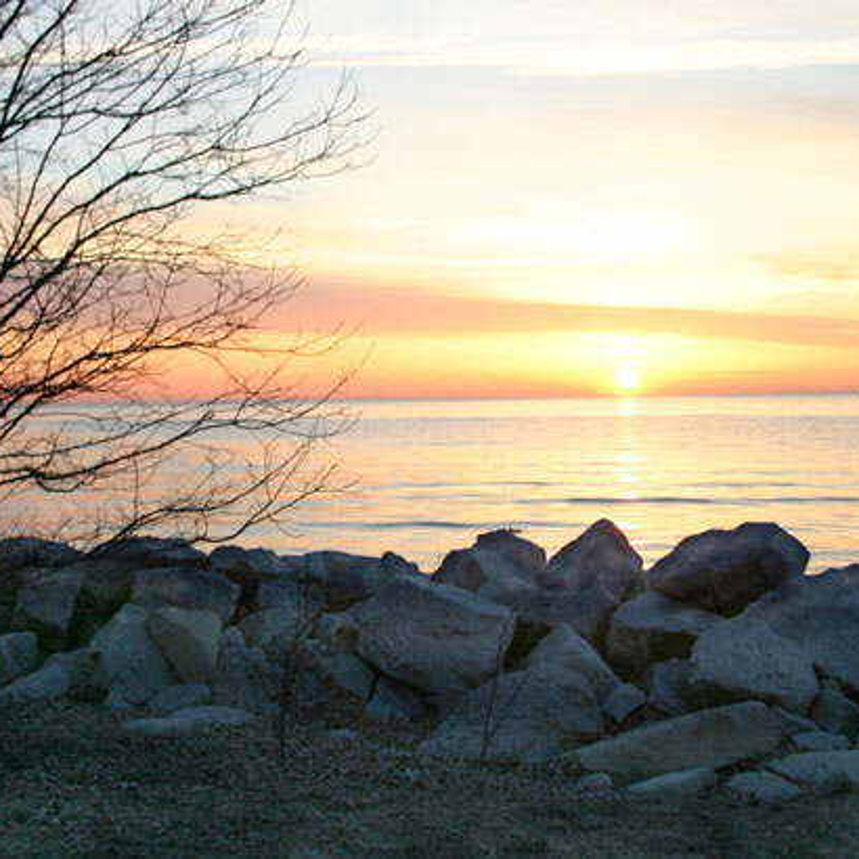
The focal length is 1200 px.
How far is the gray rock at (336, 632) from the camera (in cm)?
764.1
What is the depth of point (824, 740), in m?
6.11
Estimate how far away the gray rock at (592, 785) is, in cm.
548.6
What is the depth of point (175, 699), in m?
6.80
